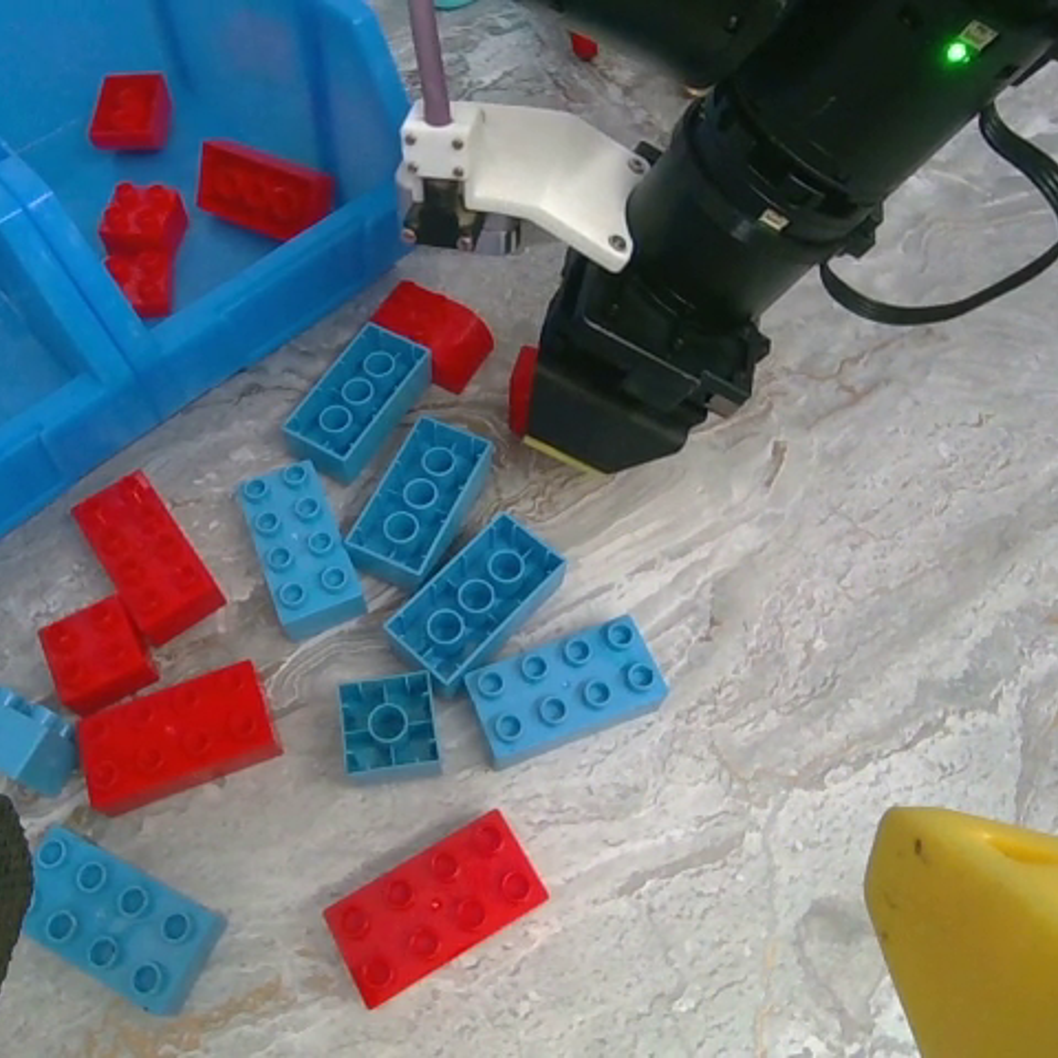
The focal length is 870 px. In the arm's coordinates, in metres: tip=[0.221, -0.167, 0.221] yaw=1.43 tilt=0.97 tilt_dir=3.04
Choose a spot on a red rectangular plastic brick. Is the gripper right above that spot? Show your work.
Red rectangular plastic brick: at (406, 924)
Spot straight below the gripper: (479, 969)
Error right in the picture ≈ -0.021 m
Error up in the picture ≈ 0.011 m
Picture right, in the arm's axes = (cos(yaw), sin(yaw)) = (cos(1.43), sin(1.43)) = (0.140, 0.990)
Picture up, in the arm's axes = (-sin(yaw), cos(yaw)) = (-0.990, 0.140)
Move = error right × picture right + error up × picture up = -0.021 × (0.140, 0.990) + 0.011 × (-0.990, 0.140) = (-0.014, -0.019) m
Target = tip + move = (0.221, -0.167) + (-0.014, -0.019) = (0.207, -0.186) m
Length of the move = √((-0.014)² + (-0.019)²) = 0.024 m
Lined up (within 0.02 m)? 0.024 ≥ 0.02, so no
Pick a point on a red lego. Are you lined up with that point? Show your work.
Red lego: at (162, 743)
Spot straight below the gripper: (479, 969)
Error right in the picture ≈ -0.106 m
Error up in the picture ≈ 0.068 m
Picture right, in the arm's axes = (cos(yaw), sin(yaw)) = (cos(1.43), sin(1.43)) = (0.140, 0.990)
Picture up, in the arm's axes = (-sin(yaw), cos(yaw)) = (-0.990, 0.140)
Move = error right × picture right + error up × picture up = -0.106 × (0.140, 0.990) + 0.068 × (-0.990, 0.140) = (-0.082, -0.095) m
Target = tip + move = (0.221, -0.167) + (-0.082, -0.095) = (0.139, -0.262) m
Length of the move = √((-0.082)² + (-0.095)²) = 0.125 m
Lined up (within 0.02 m)? 0.125 ≥ 0.02, so no
